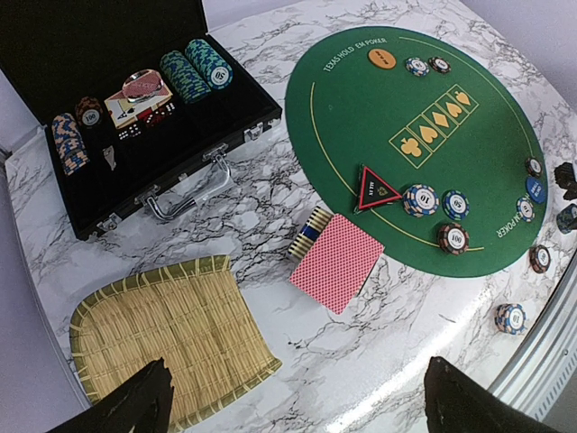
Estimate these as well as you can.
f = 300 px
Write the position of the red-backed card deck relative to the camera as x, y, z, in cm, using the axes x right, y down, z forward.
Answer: 3.7, 5.2, 30.2
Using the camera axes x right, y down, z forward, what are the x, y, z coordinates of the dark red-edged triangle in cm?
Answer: 10.1, -3.5, 36.1
